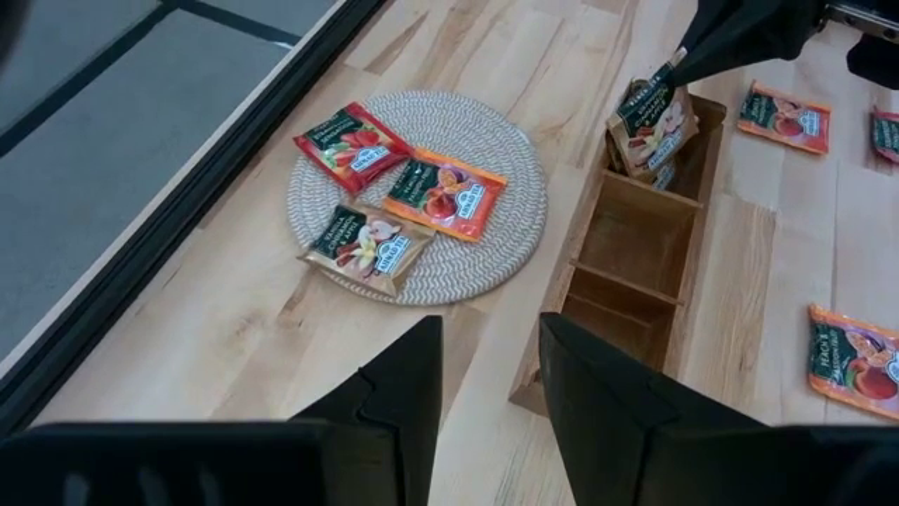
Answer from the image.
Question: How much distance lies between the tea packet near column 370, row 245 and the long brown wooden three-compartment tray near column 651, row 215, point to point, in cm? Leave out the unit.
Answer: 20.1

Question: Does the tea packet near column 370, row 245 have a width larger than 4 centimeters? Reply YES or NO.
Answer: YES

